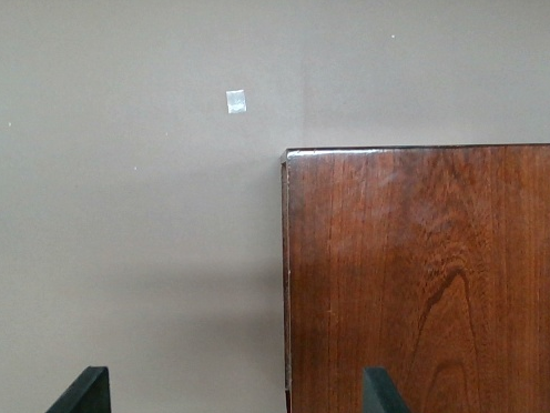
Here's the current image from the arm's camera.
### Does the camera see point [522, 203] at a greater distance than point [262, 73]?
(1) No
(2) Yes
1

### How far away does point [496, 129] sit from the point where this was shot?
(1) 60.2 cm
(2) 37.5 cm
1

### How far off is point [139, 255] from whoever took this picture?
(1) 28.0 cm
(2) 88.2 cm
(3) 60.1 cm
(4) 41.0 cm
3

### Which is the more distant of point [353, 223] and point [209, 60]?
(1) point [209, 60]
(2) point [353, 223]
1

### Looking at this photo, what's the depth of point [437, 329]?
(1) 40.4 cm
(2) 76.5 cm
1

